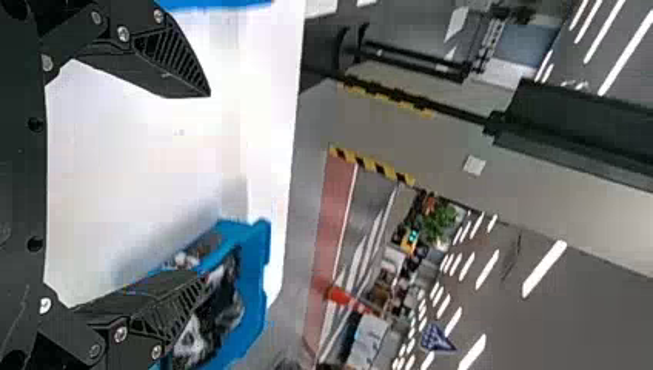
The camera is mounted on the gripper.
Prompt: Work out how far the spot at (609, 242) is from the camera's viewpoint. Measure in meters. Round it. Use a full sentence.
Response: The camera is separated from the spot at (609, 242) by 2.21 meters.

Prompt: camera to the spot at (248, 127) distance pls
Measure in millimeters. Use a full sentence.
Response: The spot at (248, 127) is at a depth of 516 millimeters.

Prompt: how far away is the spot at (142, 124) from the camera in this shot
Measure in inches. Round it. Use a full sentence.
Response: The distance between the lens and the spot at (142, 124) is 14 inches.

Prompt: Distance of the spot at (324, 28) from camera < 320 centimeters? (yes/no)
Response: Yes.

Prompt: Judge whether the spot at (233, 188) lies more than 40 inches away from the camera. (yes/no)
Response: No.

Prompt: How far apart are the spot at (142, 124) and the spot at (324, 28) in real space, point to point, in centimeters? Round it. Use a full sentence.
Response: The vector from the spot at (142, 124) to the spot at (324, 28) has a length of 202 centimeters.

